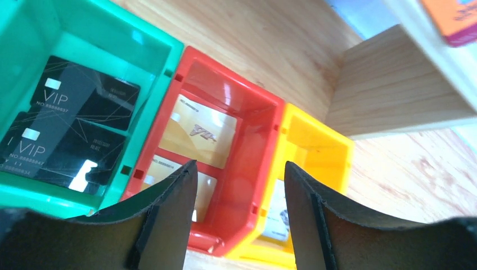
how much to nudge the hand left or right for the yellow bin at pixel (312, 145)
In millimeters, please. 101 right
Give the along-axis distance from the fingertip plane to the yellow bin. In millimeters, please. 130
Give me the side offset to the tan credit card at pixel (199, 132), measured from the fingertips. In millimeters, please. 52 left
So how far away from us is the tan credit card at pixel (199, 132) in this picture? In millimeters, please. 295
